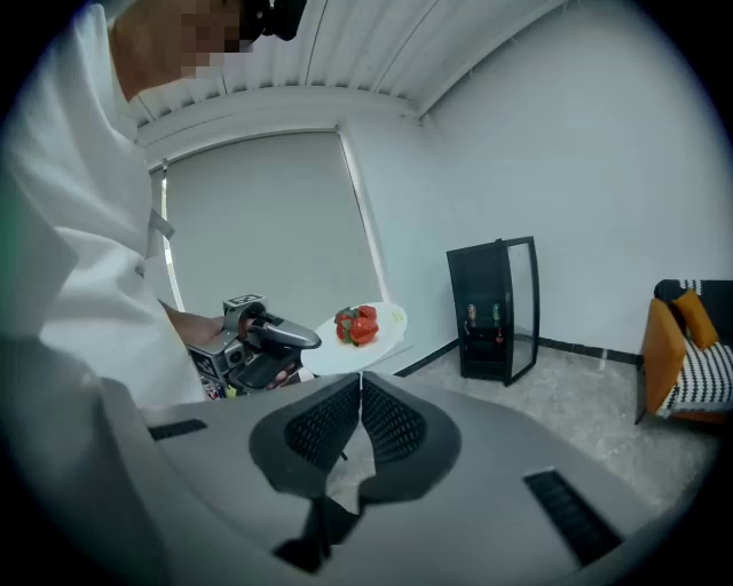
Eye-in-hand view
[INFO] the spot at (360, 267) camera depth: 59.8 in
[INFO] the spot at (236, 363) depth from viewpoint: 7.1 in
[INFO] the spot at (284, 363) distance from lens: 8.4 in
[INFO] the spot at (253, 309) depth: 9.4 in
[INFO] measured depth of the spot at (435, 197): 62.8 in
[INFO] the spot at (275, 208) camera range: 49.1 in
